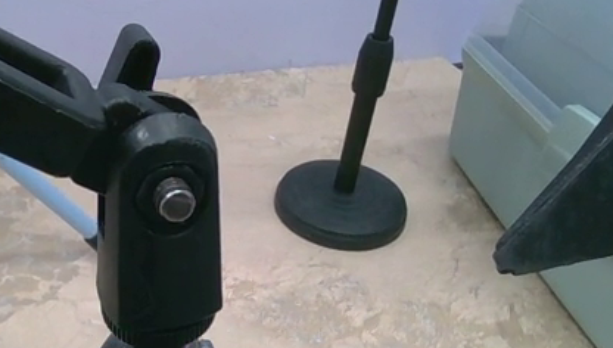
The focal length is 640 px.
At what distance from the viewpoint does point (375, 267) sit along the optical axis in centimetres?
49.9

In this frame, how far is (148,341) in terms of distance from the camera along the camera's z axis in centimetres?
10.6

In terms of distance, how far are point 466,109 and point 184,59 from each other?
30.6cm

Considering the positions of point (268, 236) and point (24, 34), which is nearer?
point (268, 236)

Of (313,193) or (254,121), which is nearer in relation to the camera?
(313,193)

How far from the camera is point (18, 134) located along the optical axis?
0.293 feet

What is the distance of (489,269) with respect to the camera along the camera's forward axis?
518 mm

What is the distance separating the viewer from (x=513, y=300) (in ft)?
1.612

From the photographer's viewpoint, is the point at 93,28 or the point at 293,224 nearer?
the point at 293,224

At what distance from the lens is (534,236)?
0.221 meters

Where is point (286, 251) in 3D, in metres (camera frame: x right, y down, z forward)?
(-0.016, 0.061, 0.498)

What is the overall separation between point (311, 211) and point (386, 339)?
126 mm

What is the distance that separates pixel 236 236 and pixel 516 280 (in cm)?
21.6

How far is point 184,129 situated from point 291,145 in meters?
0.532

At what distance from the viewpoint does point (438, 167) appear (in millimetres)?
634

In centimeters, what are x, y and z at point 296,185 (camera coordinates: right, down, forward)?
(-1.0, 1.0, 54.6)

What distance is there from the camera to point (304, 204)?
1.722 feet

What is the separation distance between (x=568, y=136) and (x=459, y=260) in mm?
125

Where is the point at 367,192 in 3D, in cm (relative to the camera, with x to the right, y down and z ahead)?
(4.9, 1.6, 55.1)

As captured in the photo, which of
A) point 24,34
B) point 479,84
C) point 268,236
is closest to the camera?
point 268,236

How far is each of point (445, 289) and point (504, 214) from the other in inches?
3.88

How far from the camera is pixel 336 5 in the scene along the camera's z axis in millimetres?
762

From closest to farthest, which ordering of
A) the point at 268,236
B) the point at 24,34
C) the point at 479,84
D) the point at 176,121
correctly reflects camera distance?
the point at 176,121, the point at 268,236, the point at 479,84, the point at 24,34
